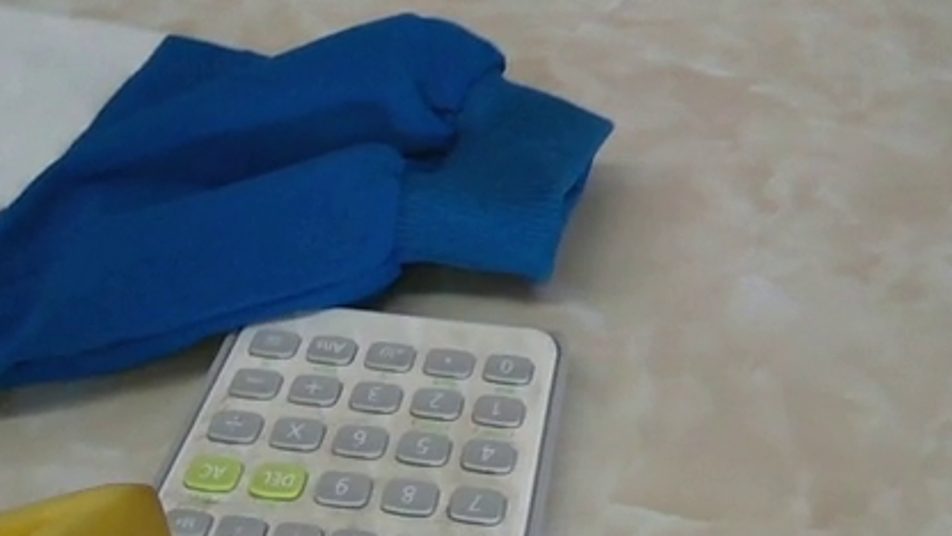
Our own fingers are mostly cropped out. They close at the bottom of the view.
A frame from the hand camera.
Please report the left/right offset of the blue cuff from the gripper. 3.1 cm to the left
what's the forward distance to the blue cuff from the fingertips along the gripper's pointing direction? ~13.2 cm
